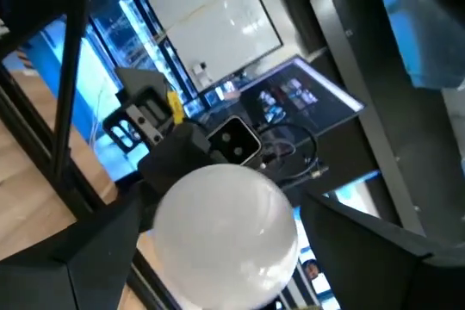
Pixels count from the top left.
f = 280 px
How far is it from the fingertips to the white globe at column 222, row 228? 1.0 centimetres
